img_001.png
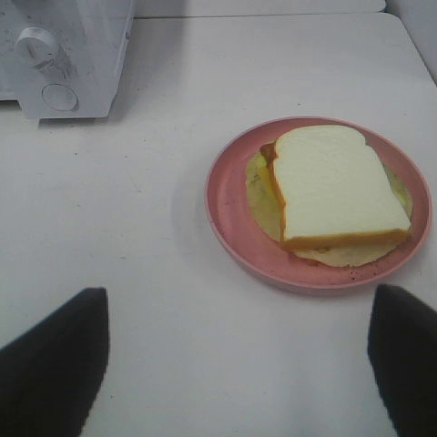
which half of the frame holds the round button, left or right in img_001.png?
left
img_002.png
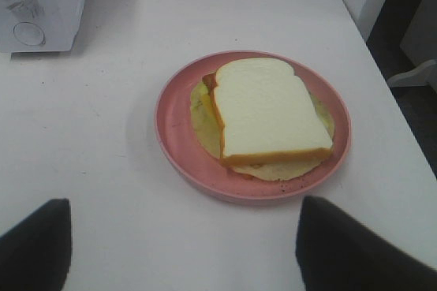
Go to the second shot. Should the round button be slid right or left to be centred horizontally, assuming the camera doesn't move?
right
